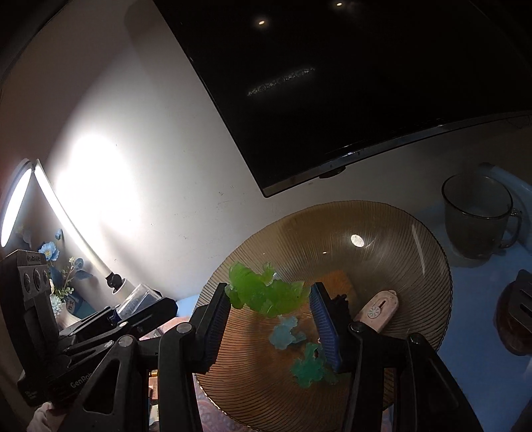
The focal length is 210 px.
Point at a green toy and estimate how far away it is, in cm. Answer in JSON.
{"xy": [268, 296], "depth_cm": 11.7}
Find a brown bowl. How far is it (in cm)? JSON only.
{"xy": [252, 384], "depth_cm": 16.1}
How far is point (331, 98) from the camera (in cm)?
12.8
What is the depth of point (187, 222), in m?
0.32
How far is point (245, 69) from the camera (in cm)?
11.9
